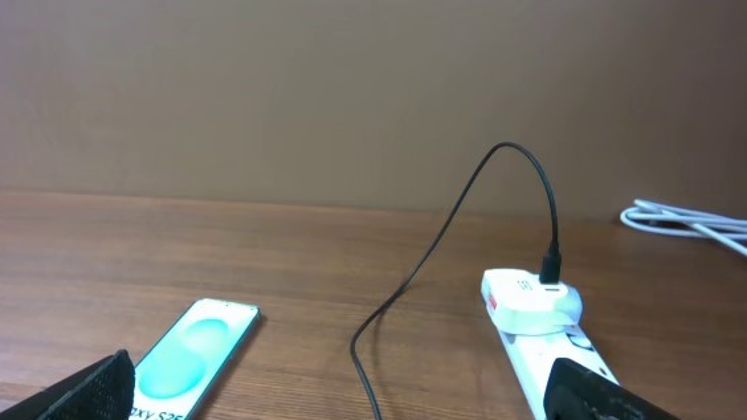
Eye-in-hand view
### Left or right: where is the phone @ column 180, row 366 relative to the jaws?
left

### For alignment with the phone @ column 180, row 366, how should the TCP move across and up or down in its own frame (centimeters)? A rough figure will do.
The gripper should go 13 cm to the left and 18 cm down.

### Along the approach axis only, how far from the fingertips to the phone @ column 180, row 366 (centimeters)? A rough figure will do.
It's 19 cm.

